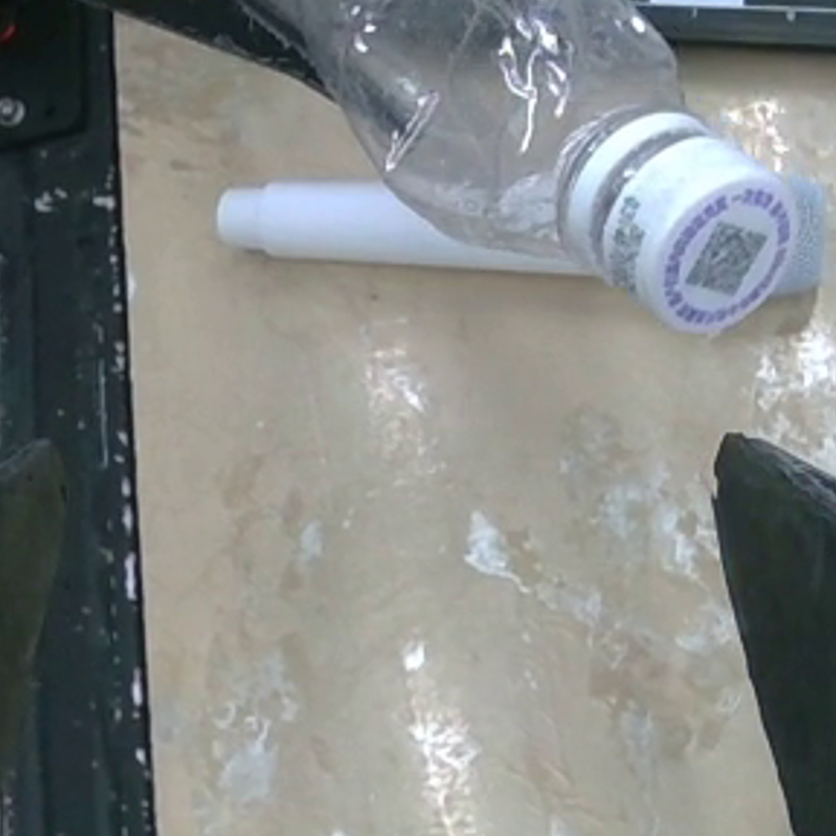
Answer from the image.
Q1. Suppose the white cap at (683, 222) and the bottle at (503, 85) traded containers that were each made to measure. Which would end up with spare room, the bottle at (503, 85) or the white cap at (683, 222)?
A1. the white cap

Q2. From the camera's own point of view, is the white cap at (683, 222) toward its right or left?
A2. right

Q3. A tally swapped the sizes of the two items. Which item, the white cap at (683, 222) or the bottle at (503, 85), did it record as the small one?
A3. the bottle

